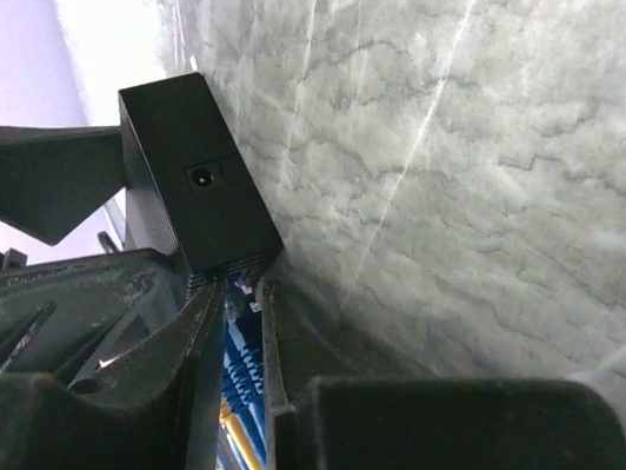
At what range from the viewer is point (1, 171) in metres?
0.193

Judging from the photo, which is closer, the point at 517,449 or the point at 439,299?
the point at 517,449

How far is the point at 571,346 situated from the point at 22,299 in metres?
0.136

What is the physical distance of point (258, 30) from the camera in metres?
0.118

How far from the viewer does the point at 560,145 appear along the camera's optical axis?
0.060 meters

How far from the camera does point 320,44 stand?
9.7 cm

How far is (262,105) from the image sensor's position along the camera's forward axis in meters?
0.129

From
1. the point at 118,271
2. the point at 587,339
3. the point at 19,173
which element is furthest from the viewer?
the point at 19,173

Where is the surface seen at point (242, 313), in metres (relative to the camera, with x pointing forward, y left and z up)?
(0.152, 0.021, -0.023)

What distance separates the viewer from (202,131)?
6.08 inches

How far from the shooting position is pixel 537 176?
0.211ft

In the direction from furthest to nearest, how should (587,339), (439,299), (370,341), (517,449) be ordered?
(370,341), (439,299), (587,339), (517,449)

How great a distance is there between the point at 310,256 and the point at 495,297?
0.062m

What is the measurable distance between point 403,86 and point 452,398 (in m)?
0.058

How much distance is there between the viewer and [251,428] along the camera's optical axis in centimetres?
18.9

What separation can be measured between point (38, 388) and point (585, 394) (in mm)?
36

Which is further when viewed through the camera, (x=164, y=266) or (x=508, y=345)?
(x=164, y=266)

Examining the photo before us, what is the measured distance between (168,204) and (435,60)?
9.2cm

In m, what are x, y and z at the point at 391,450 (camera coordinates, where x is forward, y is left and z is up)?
(0.031, -0.005, -0.013)

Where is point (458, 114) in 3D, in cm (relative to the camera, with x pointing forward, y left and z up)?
(7.2, -2.0, 1.7)

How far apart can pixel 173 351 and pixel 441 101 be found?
59 millimetres

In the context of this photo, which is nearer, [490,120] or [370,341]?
[490,120]

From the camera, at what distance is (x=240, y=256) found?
5.51 inches
